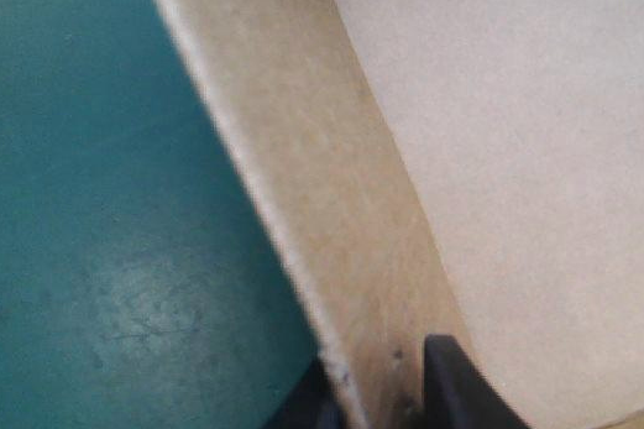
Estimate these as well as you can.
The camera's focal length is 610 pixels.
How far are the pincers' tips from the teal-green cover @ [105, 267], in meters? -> 0.117 m
